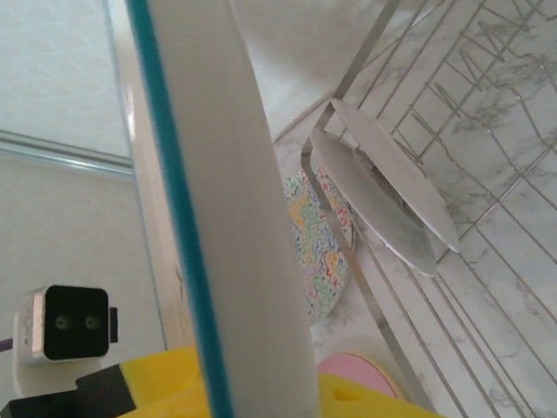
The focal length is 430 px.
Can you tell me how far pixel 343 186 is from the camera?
0.34 metres

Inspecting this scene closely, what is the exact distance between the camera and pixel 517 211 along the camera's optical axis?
0.39 meters

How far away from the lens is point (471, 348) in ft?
1.33

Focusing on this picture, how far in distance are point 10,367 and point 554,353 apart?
77.4 cm

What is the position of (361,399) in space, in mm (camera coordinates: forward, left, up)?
(75, -15, -34)

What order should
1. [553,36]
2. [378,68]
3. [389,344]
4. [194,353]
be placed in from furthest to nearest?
[378,68], [389,344], [553,36], [194,353]

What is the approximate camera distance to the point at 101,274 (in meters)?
0.82

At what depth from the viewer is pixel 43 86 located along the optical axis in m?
0.65

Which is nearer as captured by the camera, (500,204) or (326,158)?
(326,158)

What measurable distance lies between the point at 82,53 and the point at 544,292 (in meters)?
0.61

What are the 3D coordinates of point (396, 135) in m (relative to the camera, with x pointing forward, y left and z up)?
(0.543, -0.150, 0.092)

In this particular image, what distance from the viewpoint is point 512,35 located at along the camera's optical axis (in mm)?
424

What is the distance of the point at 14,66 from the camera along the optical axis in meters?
0.61

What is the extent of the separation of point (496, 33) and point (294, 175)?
0.36 meters

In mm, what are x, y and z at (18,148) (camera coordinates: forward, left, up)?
(800, 482, 111)

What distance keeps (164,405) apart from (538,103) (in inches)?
16.93

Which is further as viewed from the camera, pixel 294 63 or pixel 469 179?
pixel 294 63

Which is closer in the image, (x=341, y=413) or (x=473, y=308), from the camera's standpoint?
(x=341, y=413)

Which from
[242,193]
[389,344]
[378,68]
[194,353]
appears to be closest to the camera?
[242,193]

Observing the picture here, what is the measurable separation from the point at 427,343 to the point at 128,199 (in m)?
0.68

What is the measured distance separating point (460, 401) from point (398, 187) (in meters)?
0.24

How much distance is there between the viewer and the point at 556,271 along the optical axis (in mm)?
349

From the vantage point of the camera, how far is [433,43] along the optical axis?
1.686ft
